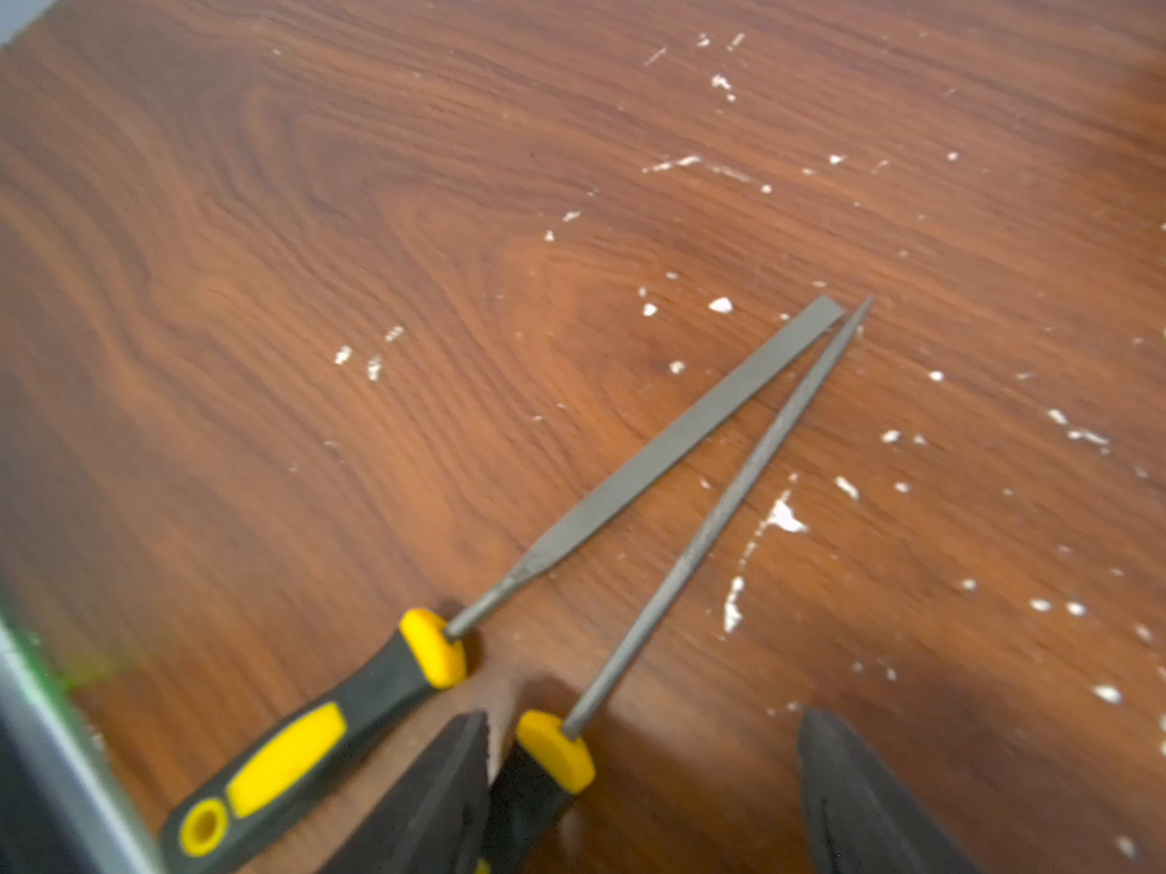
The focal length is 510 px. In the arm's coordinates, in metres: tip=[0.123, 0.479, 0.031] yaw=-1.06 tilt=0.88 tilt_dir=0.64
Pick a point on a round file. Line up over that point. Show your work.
Round file: pixel (716, 510)
Spot straight below the gripper: (621, 739)
Error right in the image ≈ 0.022 m
Error up in the image ≈ 0.044 m
Image right, in the arm's axes = (cos(yaw), sin(yaw)) = (cos(-1.06), sin(-1.06)) = (0.489, -0.872)
Image up, in the arm's axes = (-sin(yaw), cos(yaw)) = (0.872, 0.489)
Move = error right * image right + error up * image up = 0.022 * (0.489, -0.872) + 0.044 * (0.872, 0.489) = (0.049, 0.002) m
New position = tip + move = (0.123, 0.479) + (0.049, 0.002) = (0.172, 0.481) m
Length of the move = sqrt(0.049^2 + 0.002^2) = 0.049 m
Already lined up (within 0.02 m)? 0.049 >= 0.02, so no
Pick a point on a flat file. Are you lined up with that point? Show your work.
Flat file: pixel (661, 452)
Spot straight below the gripper: (621, 739)
Error right in the image ≈ 0.010 m
Error up in the image ≈ 0.057 m
Image right, in the arm's axes = (cos(yaw), sin(yaw)) = (cos(-1.06), sin(-1.06)) = (0.489, -0.872)
Image up, in the arm's axes = (-sin(yaw), cos(yaw)) = (0.872, 0.489)
Move = error right * image right + error up * image up = 0.010 * (0.489, -0.872) + 0.057 * (0.872, 0.489) = (0.055, 0.019) m
New position = tip + move = (0.123, 0.479) + (0.055, 0.019) = (0.178, 0.498) m
Length of the move = sqrt(0.055^2 + 0.019^2) = 0.058 m
Lined up (within 0.02 m)? 0.058 >= 0.02, so no
